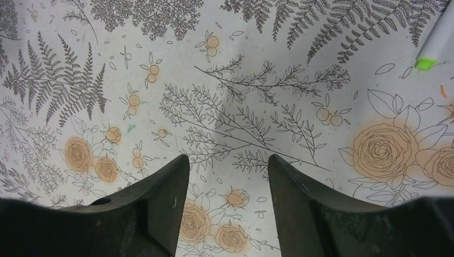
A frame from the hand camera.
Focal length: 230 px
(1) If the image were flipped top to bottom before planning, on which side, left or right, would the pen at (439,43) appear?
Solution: right
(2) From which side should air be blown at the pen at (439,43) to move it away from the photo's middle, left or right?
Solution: left
